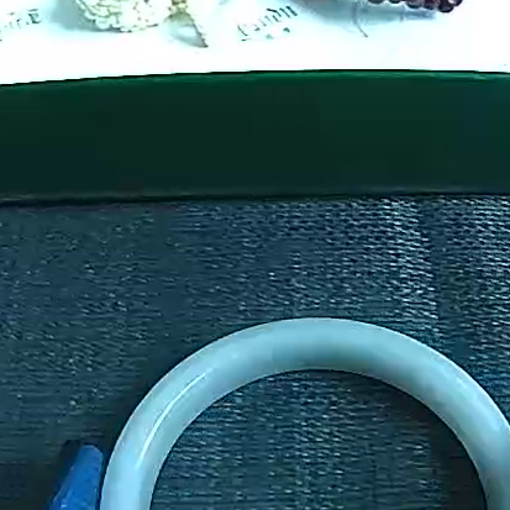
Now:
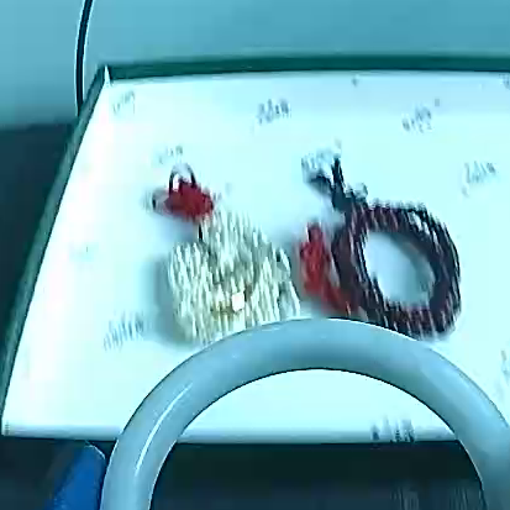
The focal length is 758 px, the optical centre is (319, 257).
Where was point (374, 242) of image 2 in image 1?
out of view
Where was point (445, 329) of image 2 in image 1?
[449, 2]
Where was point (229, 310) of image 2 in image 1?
out of view
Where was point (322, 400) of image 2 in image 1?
hidden
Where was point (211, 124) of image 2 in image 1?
out of view
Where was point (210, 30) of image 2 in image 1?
out of view
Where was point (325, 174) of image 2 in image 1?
out of view
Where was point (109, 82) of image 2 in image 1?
out of view
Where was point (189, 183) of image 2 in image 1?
out of view
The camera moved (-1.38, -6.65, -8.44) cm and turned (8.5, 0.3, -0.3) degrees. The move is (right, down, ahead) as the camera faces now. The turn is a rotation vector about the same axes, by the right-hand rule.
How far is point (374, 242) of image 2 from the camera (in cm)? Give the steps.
Same point in image 1: out of view, so can't triangulate
Depth ≈ 32.3 cm
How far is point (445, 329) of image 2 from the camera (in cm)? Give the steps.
Same point in image 1: (449, 2)
Lens distortion: too large to triangulate
Depth ≈ 28.9 cm
